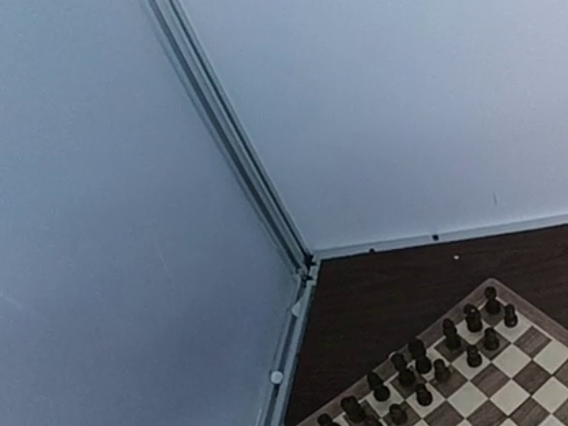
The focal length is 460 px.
**Depth check: which is nearer the camera, the surface at (68, 286) or the surface at (456, 320)?
A: the surface at (68, 286) B: the surface at (456, 320)**
A

**Give me the depth of the surface at (4, 305).
A: 45 cm B: 114 cm C: 29 cm D: 72 cm**
C

**Can you measure the surface at (403, 165) to the surface at (456, 320)?
A: 12 cm B: 71 cm C: 21 cm D: 39 cm**
C

**distance from camera to the surface at (533, 414)?
A: 22 cm B: 14 cm C: 56 cm D: 35 cm**
D

**Tell me the distance from the viewpoint to the surface at (478, 164).
A: 111 cm B: 55 cm**
B

**Tell me the distance from the viewpoint to the surface at (256, 30).
A: 52 cm B: 26 cm C: 13 cm D: 7 cm**
A

